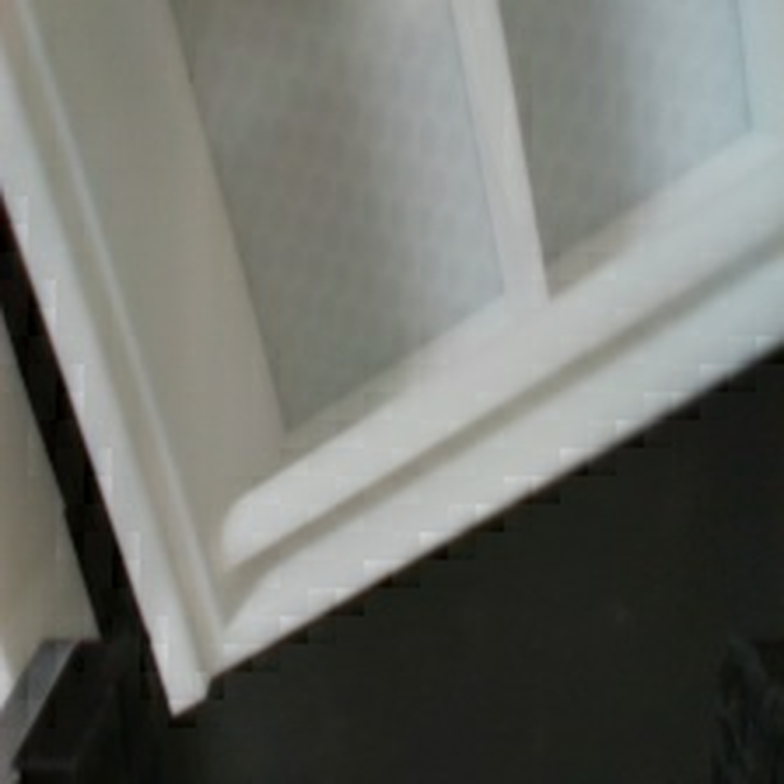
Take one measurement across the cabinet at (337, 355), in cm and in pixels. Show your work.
Actual size ≈ 10.9 cm
Endpoints: (61, 355), (757, 355)
Size in the image = 757 − 61 = 696 px
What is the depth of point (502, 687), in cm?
16.4
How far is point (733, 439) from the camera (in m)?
0.148
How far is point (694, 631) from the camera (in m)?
0.159
